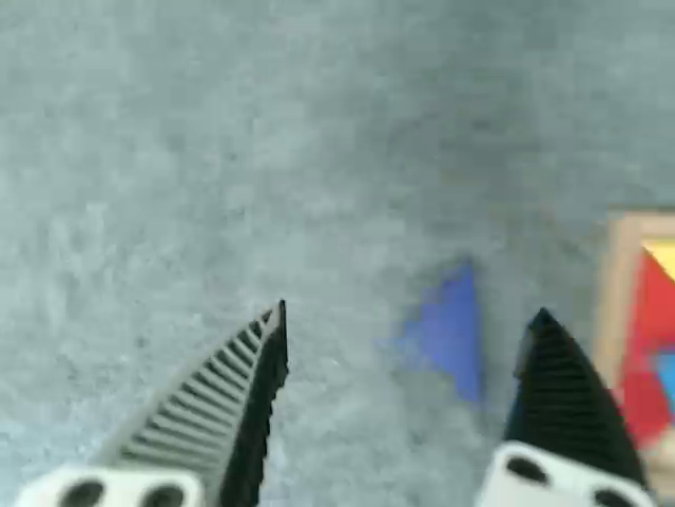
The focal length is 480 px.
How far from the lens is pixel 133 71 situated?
0.221 metres

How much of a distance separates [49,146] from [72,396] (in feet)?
0.396

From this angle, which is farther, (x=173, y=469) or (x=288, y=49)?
(x=288, y=49)

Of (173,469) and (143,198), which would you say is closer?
(173,469)

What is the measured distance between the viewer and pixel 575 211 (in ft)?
0.673

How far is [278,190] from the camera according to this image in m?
0.217

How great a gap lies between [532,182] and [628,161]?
1.55 inches

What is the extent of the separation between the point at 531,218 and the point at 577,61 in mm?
68

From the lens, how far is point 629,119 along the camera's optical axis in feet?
0.659

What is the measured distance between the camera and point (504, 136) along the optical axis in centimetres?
20.7

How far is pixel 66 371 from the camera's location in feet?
0.760

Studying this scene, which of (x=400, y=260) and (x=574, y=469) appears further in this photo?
(x=400, y=260)

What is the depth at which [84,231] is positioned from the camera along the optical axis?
0.745ft

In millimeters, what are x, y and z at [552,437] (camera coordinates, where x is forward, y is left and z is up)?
(83, -37, -31)

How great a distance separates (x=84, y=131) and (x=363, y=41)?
0.445 feet

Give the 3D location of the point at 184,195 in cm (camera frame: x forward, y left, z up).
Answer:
(22.1, 7.1, 2.8)

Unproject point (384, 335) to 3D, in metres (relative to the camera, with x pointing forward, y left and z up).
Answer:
(0.213, -0.022, -0.036)

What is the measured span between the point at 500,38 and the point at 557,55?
2.5cm

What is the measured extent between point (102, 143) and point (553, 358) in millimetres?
211

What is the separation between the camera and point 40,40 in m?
0.225

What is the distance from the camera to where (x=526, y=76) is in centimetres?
20.4
